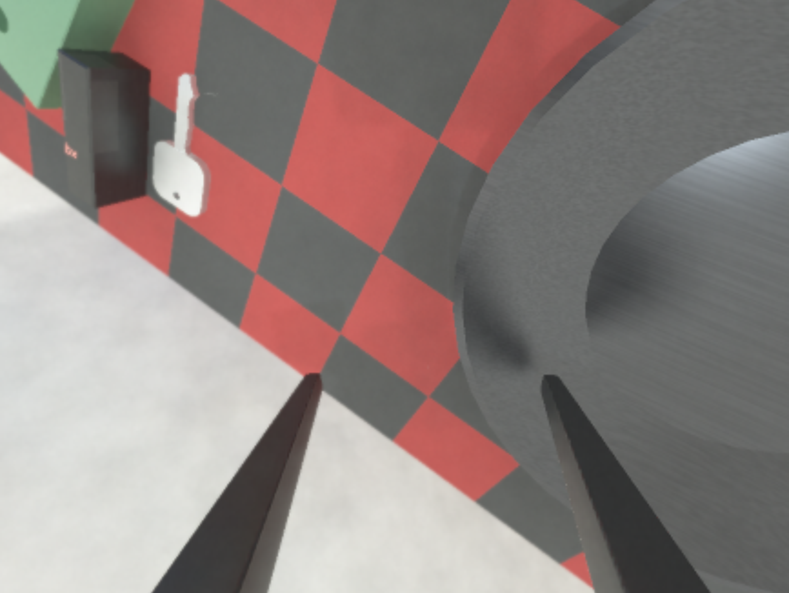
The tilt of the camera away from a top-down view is 39°.
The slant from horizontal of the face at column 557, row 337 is 25°.
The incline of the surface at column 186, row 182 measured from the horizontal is 1°.
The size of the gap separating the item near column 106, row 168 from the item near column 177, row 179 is 0.7 centimetres.
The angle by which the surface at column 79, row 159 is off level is 0°.
